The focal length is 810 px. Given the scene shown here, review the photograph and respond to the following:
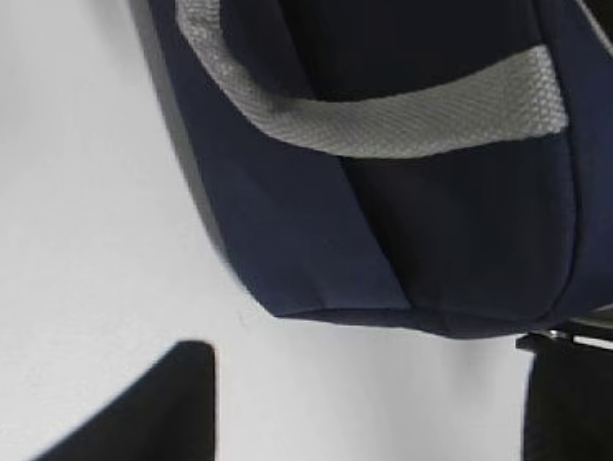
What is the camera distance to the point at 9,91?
357 mm

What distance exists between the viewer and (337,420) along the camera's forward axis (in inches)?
16.56

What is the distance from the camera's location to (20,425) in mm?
360

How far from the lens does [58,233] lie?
0.36 metres

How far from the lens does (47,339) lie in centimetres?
36.4

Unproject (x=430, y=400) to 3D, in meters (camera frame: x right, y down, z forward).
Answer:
(0.068, 0.093, 0.443)

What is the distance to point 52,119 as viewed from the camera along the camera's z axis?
36.4 centimetres

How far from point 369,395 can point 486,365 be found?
76 mm

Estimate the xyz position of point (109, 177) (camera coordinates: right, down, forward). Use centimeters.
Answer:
(-8.8, -2.4, 37.3)

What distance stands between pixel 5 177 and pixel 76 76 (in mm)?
54

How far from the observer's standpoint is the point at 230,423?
398mm

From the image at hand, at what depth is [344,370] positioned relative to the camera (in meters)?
0.42

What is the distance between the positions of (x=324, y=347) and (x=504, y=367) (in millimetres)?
115

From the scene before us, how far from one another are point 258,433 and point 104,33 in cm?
20.2

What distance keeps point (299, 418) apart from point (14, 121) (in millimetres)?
194

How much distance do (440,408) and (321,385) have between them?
7.4 cm

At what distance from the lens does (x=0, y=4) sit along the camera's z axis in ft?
1.17

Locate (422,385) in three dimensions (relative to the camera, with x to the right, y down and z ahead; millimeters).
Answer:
(63, 84, 441)
